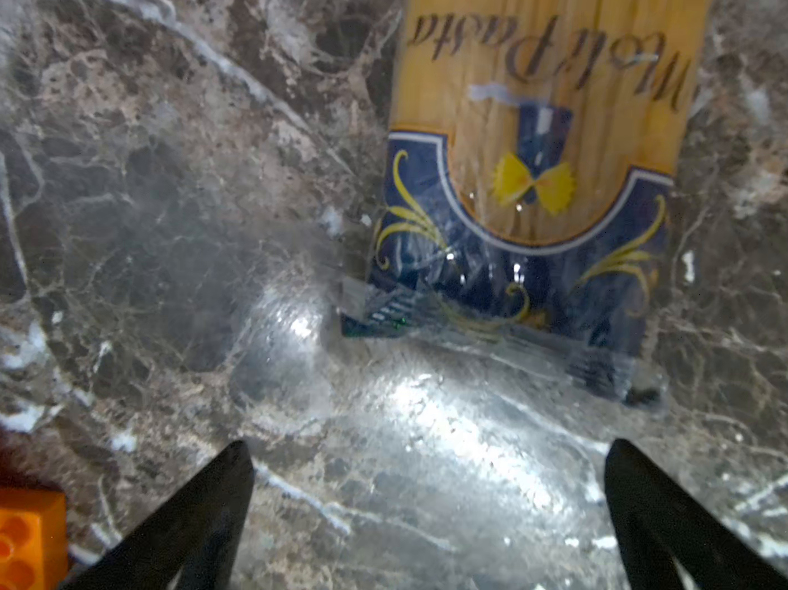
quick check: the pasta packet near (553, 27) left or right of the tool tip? Right
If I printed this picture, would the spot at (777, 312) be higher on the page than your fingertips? Yes
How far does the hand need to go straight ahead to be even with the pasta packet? 3.0 cm
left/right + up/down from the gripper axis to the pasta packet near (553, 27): Right 2.7 cm, up 9.1 cm
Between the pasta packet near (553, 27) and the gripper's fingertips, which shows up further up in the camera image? The pasta packet near (553, 27)
